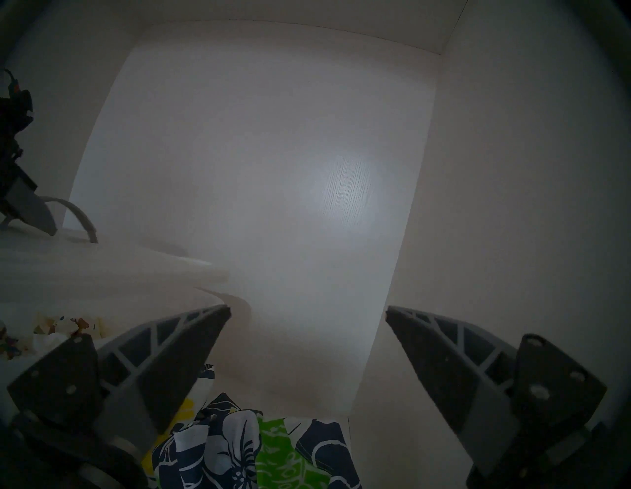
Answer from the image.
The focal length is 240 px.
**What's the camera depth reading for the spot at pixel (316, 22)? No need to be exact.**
55 cm

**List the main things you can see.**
Gripper jaws, pale panels, patterned fabric, a white object on the left

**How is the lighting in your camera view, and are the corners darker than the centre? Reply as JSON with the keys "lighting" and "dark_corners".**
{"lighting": "dim", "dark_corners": true}

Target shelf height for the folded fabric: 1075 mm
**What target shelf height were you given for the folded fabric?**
The target shelf height for the folded fabric is 1075 mm.

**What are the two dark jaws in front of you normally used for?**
Gripping and picking up objects

